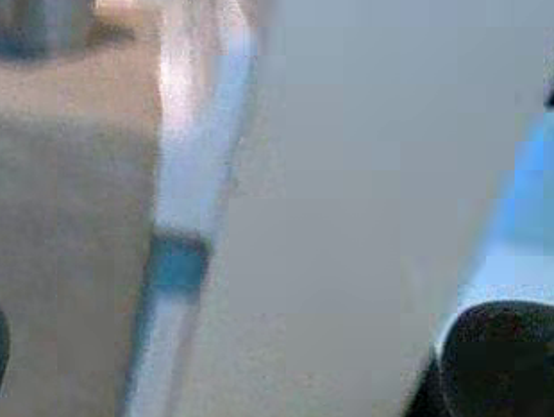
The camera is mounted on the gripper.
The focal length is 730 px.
the surface at (415,262) ↔ the surface at (331,17) distance ... 9.1 centimeters
sensor-to-surface at (338,20) distance ... 22.7 centimeters
farther item, the surface at (331,17) vs the surface at (124,374) ... the surface at (124,374)
camera depth of the surface at (301,410) ... 28.8 centimeters
